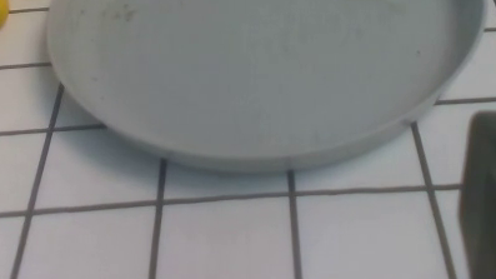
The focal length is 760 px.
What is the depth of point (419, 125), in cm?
29.6
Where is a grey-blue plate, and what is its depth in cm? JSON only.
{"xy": [256, 25], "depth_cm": 34.9}
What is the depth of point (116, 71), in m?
0.34
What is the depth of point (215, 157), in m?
0.28
